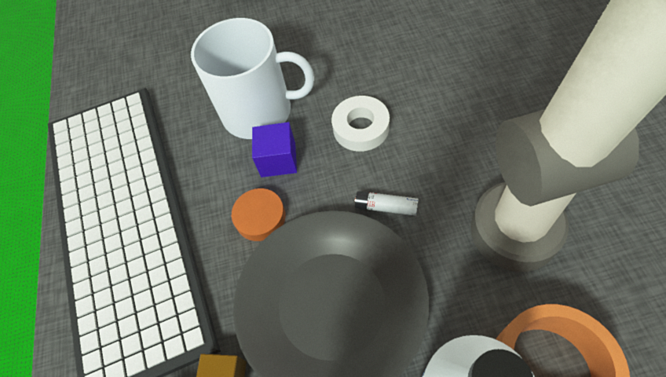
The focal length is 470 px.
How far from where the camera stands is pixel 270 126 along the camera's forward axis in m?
0.520

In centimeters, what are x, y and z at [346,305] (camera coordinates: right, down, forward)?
(1.3, 11.3, 45.2)

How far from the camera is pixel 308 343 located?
43.7 centimetres

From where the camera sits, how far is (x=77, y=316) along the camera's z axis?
1.506ft

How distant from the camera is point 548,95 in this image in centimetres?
55.5

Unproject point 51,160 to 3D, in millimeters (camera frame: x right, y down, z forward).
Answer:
(-350, -35, 580)

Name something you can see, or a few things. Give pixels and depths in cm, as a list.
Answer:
- battery [386,203]: 48.6 cm
- mug [253,87]: 49.4 cm
- plate [331,300]: 45.5 cm

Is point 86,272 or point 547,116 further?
point 86,272

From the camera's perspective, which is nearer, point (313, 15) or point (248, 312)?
point (248, 312)

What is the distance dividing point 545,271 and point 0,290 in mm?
1608

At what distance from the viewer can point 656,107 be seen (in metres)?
0.532

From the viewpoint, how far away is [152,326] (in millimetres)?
450

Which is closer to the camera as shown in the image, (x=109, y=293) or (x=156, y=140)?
(x=109, y=293)

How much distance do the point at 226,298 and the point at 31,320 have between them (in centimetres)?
124.7

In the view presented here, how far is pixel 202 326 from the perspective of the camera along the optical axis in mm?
445

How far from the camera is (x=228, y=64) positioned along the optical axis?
563 mm

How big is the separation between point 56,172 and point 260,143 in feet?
0.830

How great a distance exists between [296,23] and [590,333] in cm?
51.8
